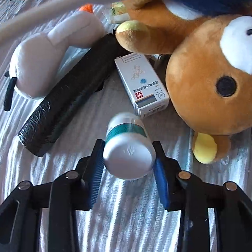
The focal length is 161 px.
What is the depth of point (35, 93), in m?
0.150
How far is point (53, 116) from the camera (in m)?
0.142
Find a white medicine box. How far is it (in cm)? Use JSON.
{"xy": [141, 83], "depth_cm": 14.4}
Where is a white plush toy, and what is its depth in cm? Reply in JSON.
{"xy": [48, 57], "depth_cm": 14.4}
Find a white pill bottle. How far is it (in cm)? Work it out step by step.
Location: (127, 148)
Endpoints: (102, 155), (150, 138)
Size in pixels = √((150 − 102)² + (155 − 138)²) = 51 px
True size ≈ 3.2 cm
Depth = focal length × true size / size in pixels = 161 × 3.2 / 51 = 10.1 cm
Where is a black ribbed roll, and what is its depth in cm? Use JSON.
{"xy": [69, 91], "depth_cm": 15.0}
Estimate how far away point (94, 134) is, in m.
0.157
